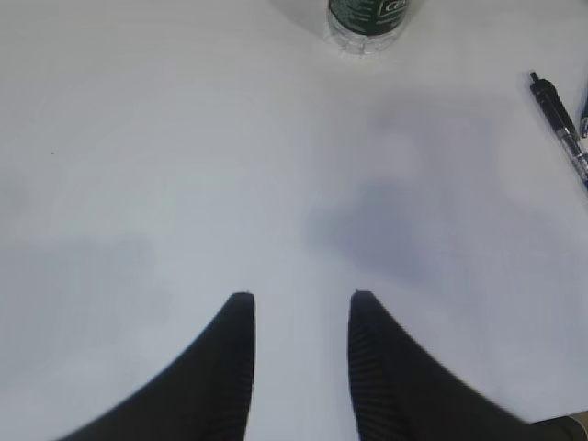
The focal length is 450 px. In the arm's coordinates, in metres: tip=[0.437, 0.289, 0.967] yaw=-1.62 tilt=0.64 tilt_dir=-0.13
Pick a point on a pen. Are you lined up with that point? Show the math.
Pen: pixel (560, 124)
Where the gripper would land if lowered vertically: (282, 328)
Offset right in the image ≈ 0.211 m
Offset up in the image ≈ 0.152 m
Image right, in the arm's axes = (cos(yaw), sin(yaw)) = (cos(-1.62), sin(-1.62)) = (-0.049, -0.999)
Image up, in the arm's axes = (-sin(yaw), cos(yaw)) = (0.999, -0.049)
Move = offset right × image right + offset up × image up = 0.211 × (-0.049, -0.999) + 0.152 × (0.999, -0.049) = (0.142, -0.218) m
Goal = tip + move = (0.437, 0.289) + (0.142, -0.218) = (0.579, 0.071) m
Distance to move = √(0.142² + (-0.218)²) = 0.260 m
Lined up (within 0.02 m)? 0.260 ≥ 0.02, so no
